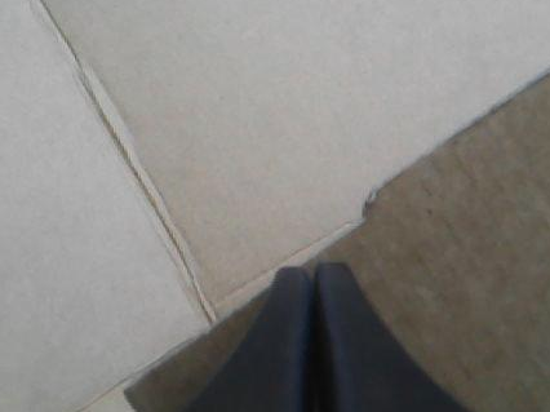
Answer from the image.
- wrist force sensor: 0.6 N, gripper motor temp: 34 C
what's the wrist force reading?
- The wrist force sensor reads 0.6 N.
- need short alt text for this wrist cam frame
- Close-up of pale, cardboard-like panels beside a darker brown surface, with a dark gripper shape at the bottom edge.
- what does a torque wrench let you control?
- How tightly a fastener is turned
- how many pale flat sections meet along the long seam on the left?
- Two pale sections meet along that seam.
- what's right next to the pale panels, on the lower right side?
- A darker brown, rough-looking flat surface is next to them.
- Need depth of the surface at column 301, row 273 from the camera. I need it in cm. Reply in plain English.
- Depth: 11.3 cm.
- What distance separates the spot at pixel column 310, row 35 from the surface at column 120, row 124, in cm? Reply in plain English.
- Around 7.7 cm.
